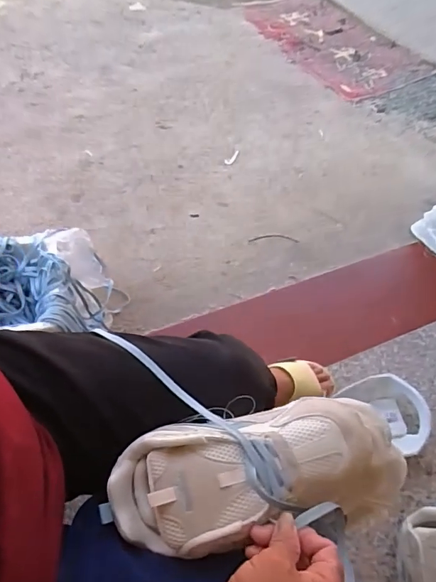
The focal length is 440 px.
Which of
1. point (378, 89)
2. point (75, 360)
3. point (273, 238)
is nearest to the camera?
point (75, 360)

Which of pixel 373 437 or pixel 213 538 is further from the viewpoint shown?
pixel 373 437

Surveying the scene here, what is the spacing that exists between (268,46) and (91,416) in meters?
1.83

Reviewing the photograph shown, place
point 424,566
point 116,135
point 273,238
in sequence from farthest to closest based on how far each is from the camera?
point 116,135, point 273,238, point 424,566

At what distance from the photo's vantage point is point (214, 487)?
33.5 centimetres

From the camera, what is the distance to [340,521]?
0.40 meters

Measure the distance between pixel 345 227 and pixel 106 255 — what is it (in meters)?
0.63

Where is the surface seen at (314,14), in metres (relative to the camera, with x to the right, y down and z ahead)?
(0.391, -1.129, 1.974)

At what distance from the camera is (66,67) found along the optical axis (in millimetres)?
1709

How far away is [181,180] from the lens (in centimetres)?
132.0

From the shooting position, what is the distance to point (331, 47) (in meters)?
1.86

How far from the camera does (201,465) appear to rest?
34.3 cm

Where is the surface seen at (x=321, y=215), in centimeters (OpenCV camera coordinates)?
(27.5, -19.6, 123.6)

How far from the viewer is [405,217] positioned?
1.20 metres

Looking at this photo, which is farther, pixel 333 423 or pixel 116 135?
pixel 116 135

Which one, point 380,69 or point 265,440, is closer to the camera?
point 265,440

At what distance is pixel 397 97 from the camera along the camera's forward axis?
5.513ft

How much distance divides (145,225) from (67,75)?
896 millimetres

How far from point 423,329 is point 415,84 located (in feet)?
3.63

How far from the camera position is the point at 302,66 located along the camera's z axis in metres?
1.79

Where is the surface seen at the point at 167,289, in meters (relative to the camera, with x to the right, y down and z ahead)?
(-0.124, 0.001, 1.038)

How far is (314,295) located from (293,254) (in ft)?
0.46

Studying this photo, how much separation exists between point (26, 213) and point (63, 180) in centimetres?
17.7
